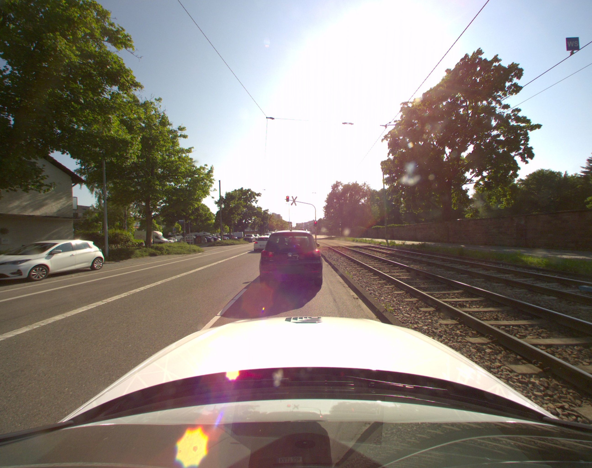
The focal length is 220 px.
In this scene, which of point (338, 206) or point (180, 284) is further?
point (338, 206)

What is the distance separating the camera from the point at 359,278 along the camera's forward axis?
24.0 feet

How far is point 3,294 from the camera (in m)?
6.65

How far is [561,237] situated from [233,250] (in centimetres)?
2292

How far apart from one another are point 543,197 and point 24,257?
3443 inches

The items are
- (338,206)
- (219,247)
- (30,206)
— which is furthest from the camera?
(338,206)

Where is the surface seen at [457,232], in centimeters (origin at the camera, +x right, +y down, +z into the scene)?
(1424, 1, 2010)

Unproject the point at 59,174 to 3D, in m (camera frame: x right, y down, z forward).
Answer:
(-19.71, -4.70, 18.12)

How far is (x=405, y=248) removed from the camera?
17.5m

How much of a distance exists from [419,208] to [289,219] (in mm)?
41460

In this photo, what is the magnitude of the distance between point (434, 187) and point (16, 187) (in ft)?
86.7

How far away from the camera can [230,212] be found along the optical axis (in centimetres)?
3889

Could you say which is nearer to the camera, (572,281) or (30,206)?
(572,281)

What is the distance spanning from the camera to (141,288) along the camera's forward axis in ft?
20.7

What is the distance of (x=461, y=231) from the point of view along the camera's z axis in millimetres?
19509

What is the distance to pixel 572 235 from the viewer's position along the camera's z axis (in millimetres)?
11556

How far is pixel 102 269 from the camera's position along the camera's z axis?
1150 cm

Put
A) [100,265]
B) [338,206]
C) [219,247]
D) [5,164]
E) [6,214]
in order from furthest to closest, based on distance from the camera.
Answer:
1. [338,206]
2. [219,247]
3. [6,214]
4. [100,265]
5. [5,164]

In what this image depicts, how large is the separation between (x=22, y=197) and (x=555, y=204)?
89.9 metres

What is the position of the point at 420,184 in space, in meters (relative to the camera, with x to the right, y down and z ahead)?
(10.67, -4.24, 19.69)

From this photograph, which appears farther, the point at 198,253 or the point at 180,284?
the point at 198,253

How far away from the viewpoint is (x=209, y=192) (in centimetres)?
2440

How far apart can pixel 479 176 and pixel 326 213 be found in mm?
57548
